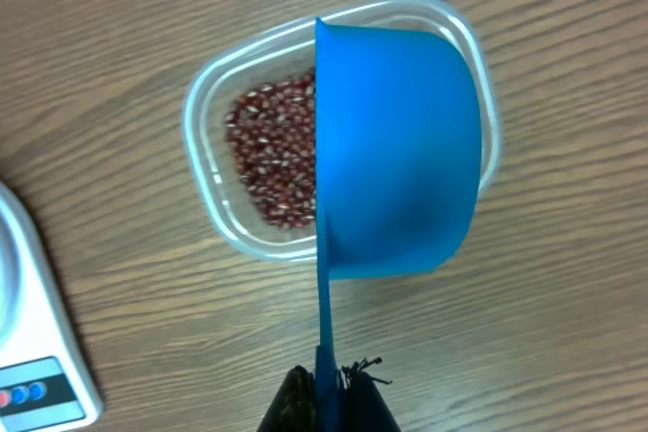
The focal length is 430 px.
What distance is the bowl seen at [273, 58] from the robot's fingertips (centimeters)? Just the number.
Answer:
18.4
Tell me if the white scale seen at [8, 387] is further right than the fingers.
Answer:
no
what depth is the white scale at
I need it in centimeters. Just the number.
Answer:
31.2
